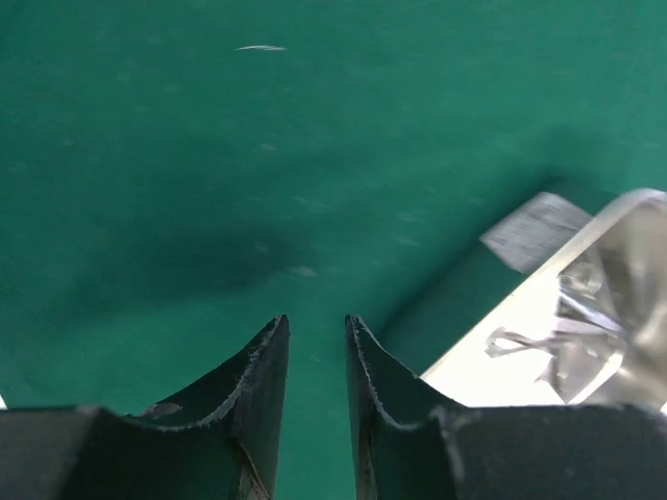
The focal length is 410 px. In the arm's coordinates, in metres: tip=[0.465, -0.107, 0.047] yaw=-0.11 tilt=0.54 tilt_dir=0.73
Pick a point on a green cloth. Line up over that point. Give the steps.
Green cloth: pixel (200, 188)
Where the gripper would land: (296, 286)
Offset right in the image ≈ -0.033 m
Offset up in the image ≈ 0.046 m
Image right, in the arm's axes = (cos(yaw), sin(yaw)) = (cos(-0.11), sin(-0.11)) = (0.994, -0.110)
Image up, in the arm's axes = (-sin(yaw), cos(yaw)) = (0.110, 0.994)
Move = offset right × image right + offset up × image up = -0.033 × (0.994, -0.110) + 0.046 × (0.110, 0.994) = (-0.028, 0.049) m
Target = tip + move = (0.465, -0.107) + (-0.028, 0.049) = (0.437, -0.058) m
Length of the move = √((-0.028)² + 0.049²) = 0.056 m
Lined up to begin with (within 0.02 m)? 0.056 ≥ 0.02, so no
